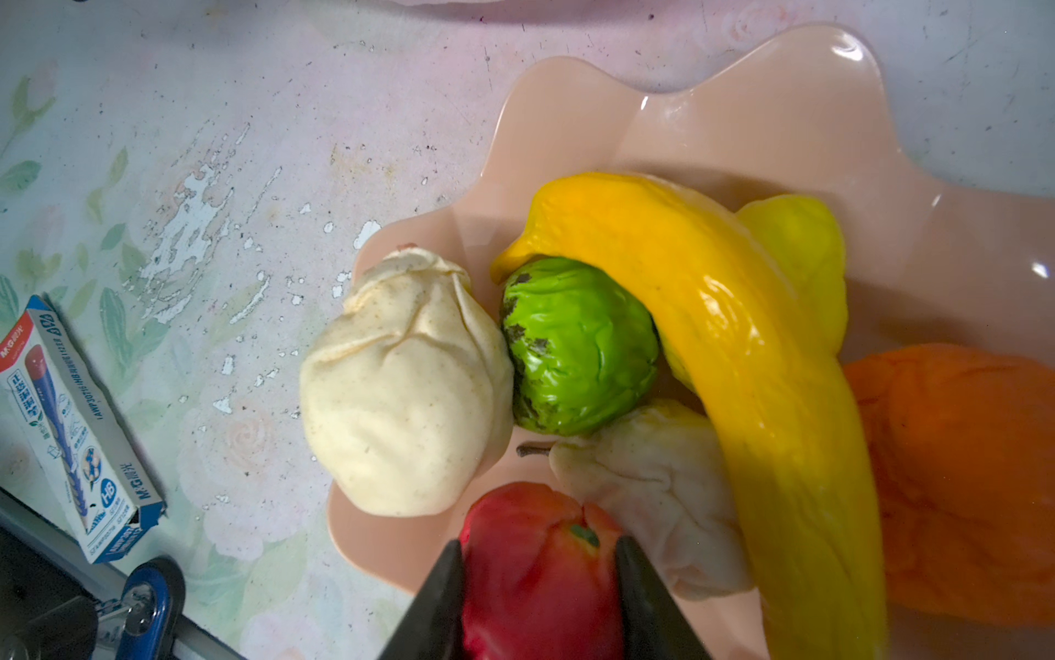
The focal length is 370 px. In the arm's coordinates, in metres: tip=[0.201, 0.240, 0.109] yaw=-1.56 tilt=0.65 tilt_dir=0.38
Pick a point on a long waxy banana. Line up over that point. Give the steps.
Long waxy banana: pixel (743, 353)
Spot straight below the gripper: (531, 556)
Gap right in the picture ≈ 0.051 m
Gap up in the picture ≈ 0.046 m
Picture right, in the arm's axes = (cos(yaw), sin(yaw)) = (cos(-1.56), sin(-1.56)) = (0.011, -1.000)
Picture up, in the arm's axes = (-sin(yaw), cos(yaw)) = (1.000, 0.011)
Move = gap right · picture right + gap up · picture up = 0.051 · (0.011, -1.000) + 0.046 · (1.000, 0.011) = (0.047, -0.050) m
Goal = tip + move = (0.201, 0.240) + (0.047, -0.050) = (0.248, 0.190) m
Length of the move = √(0.047² + (-0.050)²) = 0.069 m
Already lined up (within 0.02 m)? 0.069 ≥ 0.02, so no
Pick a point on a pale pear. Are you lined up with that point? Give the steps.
Pale pear: pixel (658, 479)
Spot straight below the gripper: (531, 556)
Gap right in the picture ≈ 0.033 m
Gap up in the picture ≈ 0.013 m
Picture right, in the arm's axes = (cos(yaw), sin(yaw)) = (cos(-1.56), sin(-1.56)) = (0.011, -1.000)
Picture up, in the arm's axes = (-sin(yaw), cos(yaw)) = (1.000, 0.011)
Move = gap right · picture right + gap up · picture up = 0.033 · (0.011, -1.000) + 0.013 · (1.000, 0.011) = (0.013, -0.033) m
Goal = tip + move = (0.201, 0.240) + (0.013, -0.033) = (0.214, 0.207) m
Length of the move = √(0.013² + (-0.033)²) = 0.035 m
Lined up (within 0.02 m)? 0.035 ≥ 0.02, so no
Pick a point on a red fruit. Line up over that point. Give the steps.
Red fruit: pixel (537, 600)
Spot straight below the gripper: (531, 556)
Gap right in the picture ≈ 0.006 m
Gap up in the picture ≈ 0.000 m
Picture right, in the arm's axes = (cos(yaw), sin(yaw)) = (cos(-1.56), sin(-1.56)) = (0.011, -1.000)
Picture up, in the arm's axes = (-sin(yaw), cos(yaw)) = (1.000, 0.011)
Move = gap right · picture right + gap up · picture up = 0.006 · (0.011, -1.000) + 0.000 · (1.000, 0.011) = (0.000, -0.006) m
Goal = tip + move = (0.201, 0.240) + (0.000, -0.006) = (0.201, 0.234) m
Length of the move = √(0.000² + (-0.006)²) = 0.006 m
Already lined up (within 0.02 m)? 0.006 < 0.02, so yes
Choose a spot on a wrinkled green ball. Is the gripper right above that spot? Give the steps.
Wrinkled green ball: pixel (575, 347)
Spot straight below the gripper: (531, 556)
Gap right in the picture ≈ 0.009 m
Gap up in the picture ≈ 0.052 m
Picture right, in the arm's axes = (cos(yaw), sin(yaw)) = (cos(-1.56), sin(-1.56)) = (0.011, -1.000)
Picture up, in the arm's axes = (-sin(yaw), cos(yaw)) = (1.000, 0.011)
Move = gap right · picture right + gap up · picture up = 0.009 · (0.011, -1.000) + 0.052 · (1.000, 0.011) = (0.052, -0.008) m
Goal = tip + move = (0.201, 0.240) + (0.052, -0.008) = (0.253, 0.232) m
Length of the move = √(0.052² + (-0.008)²) = 0.053 m
Lined up (within 0.02 m)? 0.053 ≥ 0.02, so no
